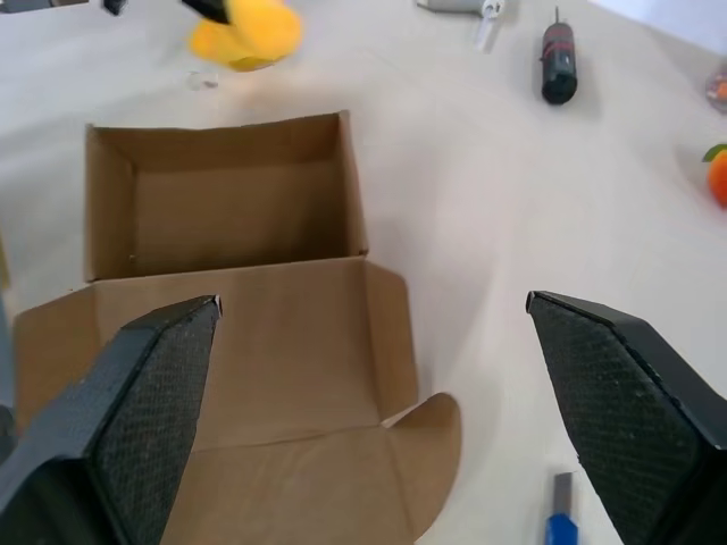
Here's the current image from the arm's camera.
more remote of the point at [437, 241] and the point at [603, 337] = The point at [437, 241]
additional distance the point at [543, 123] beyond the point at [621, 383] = 13.8 inches
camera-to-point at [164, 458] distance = 2.8 inches
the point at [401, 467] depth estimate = 8.7 inches
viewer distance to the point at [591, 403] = 3.0 inches
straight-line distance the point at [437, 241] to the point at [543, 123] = 7.5 inches
